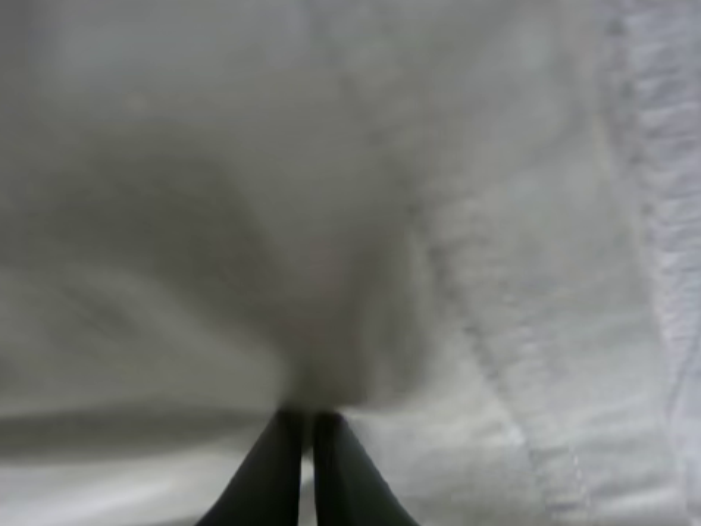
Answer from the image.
**Tell me if the surface at 207,60 is nearer to the camera than 5 centimetres.
(a) No
(b) Yes**
a

**How far from the camera would you say the surface at 531,25 is?
(a) 3.0 centimetres
(b) 6.3 centimetres**
b

**If I'm looking through this camera, how far away is the surface at 228,58?
(a) 3.0 centimetres
(b) 6.5 centimetres**
b

**What is the depth value of the surface at 592,132?
(a) 11.3 centimetres
(b) 6.8 centimetres**
b

**Does the gap between the lens and the surface at 529,194 exceed 5 centimetres?
(a) No
(b) Yes**
b

